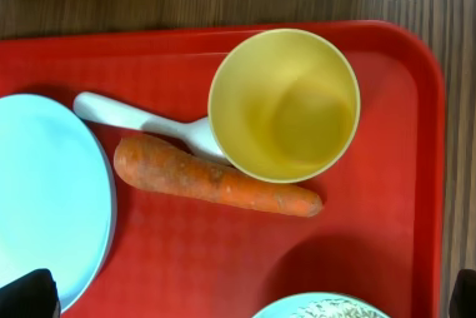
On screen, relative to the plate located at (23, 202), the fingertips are lower.
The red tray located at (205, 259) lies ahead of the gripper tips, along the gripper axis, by 15.7 cm.
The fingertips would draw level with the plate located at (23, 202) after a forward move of 21.3 cm.
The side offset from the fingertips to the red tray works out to 3.8 cm to the left.
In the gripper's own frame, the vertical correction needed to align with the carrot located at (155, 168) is 5.9 cm down.
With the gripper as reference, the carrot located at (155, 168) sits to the left.
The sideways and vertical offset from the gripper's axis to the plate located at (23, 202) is 19.8 cm to the left and 11.9 cm down.
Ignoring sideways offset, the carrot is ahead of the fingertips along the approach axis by 16.4 cm.
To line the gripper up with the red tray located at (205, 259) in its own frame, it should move 3.8 cm to the left and 13.0 cm down.
